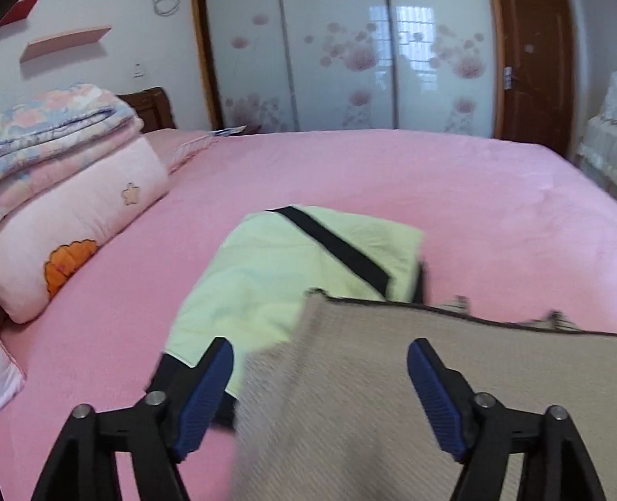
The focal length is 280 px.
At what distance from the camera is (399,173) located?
26.92 inches

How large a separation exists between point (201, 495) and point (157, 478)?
0.676 ft

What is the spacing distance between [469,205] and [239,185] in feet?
1.909

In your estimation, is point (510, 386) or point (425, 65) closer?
point (510, 386)

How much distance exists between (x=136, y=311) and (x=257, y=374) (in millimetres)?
268

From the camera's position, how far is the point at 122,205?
0.597 metres

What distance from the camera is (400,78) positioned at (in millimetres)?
1493

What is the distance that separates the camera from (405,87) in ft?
4.994

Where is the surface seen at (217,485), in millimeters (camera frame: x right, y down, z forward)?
(-81, 199, 168)

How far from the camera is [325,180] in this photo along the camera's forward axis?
27.45 inches

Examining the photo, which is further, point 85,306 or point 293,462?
point 85,306

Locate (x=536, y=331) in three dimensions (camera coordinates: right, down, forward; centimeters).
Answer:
(24.8, 8.4, 22.1)

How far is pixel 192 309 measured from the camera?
0.276m

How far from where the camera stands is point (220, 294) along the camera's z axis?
0.293 metres

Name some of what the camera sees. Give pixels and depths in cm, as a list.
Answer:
- bed (410,188): 60.2 cm
- wardrobe (341,42): 144.6 cm
- folded pale-green garment (300,275): 32.7 cm
- sweater (410,417): 17.9 cm
- folded beige knit garment (364,432): 17.8 cm

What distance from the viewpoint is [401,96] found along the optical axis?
1.561 meters

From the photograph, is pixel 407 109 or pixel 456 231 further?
pixel 407 109

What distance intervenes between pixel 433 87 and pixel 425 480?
76.41 inches
